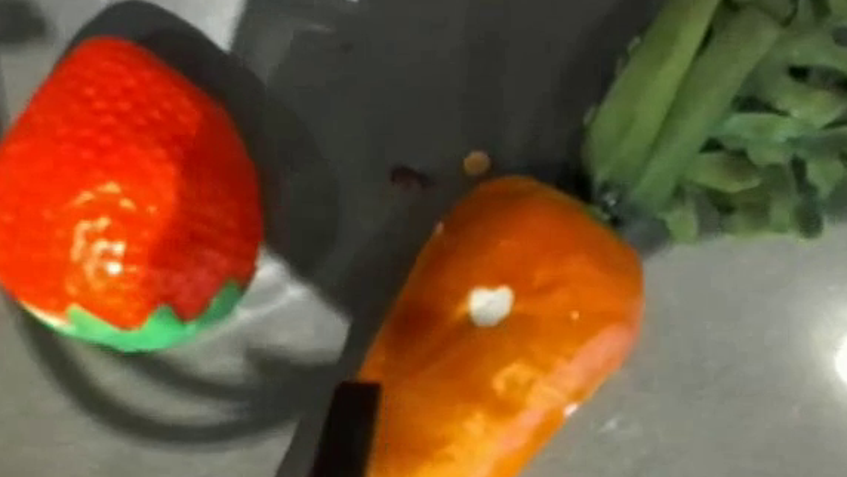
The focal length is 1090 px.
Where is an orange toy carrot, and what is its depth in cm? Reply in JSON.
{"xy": [511, 328], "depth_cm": 17.9}
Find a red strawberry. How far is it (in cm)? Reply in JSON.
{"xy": [125, 179], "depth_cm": 16.7}
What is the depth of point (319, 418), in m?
0.231
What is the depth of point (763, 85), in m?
0.190
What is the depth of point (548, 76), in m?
0.204
